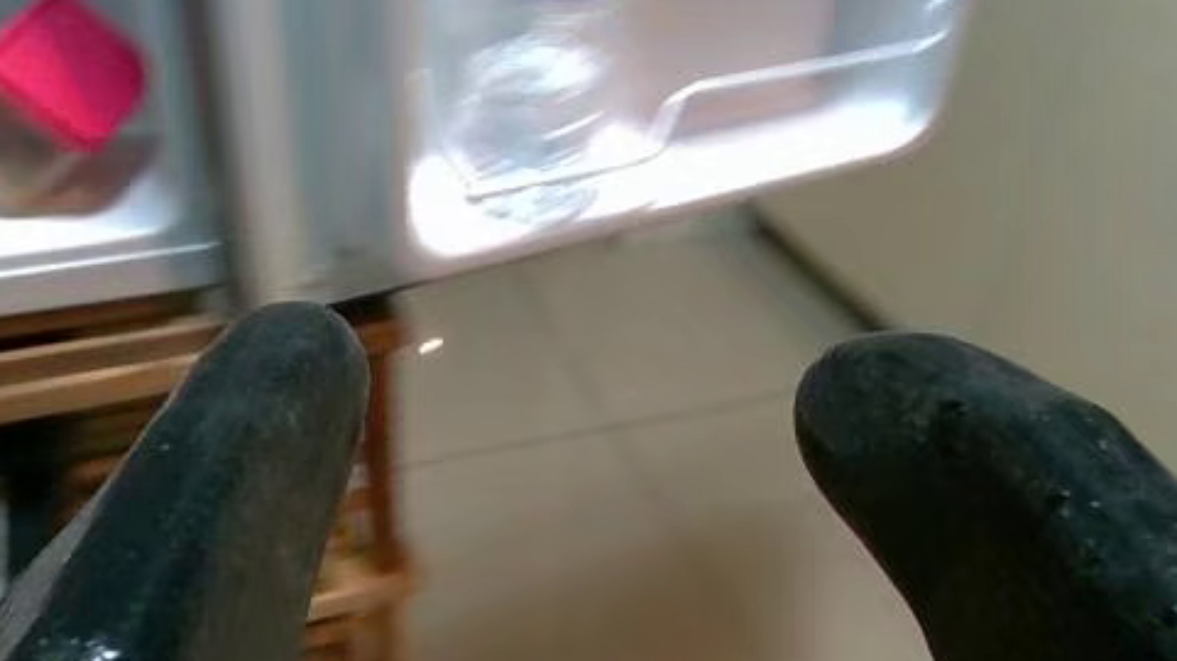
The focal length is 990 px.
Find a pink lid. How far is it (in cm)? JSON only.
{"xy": [57, 59], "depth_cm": 42.7}
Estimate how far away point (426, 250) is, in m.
0.375
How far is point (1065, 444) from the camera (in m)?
0.069
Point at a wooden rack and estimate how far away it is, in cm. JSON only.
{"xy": [94, 370], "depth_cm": 42.0}
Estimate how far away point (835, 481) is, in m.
0.096
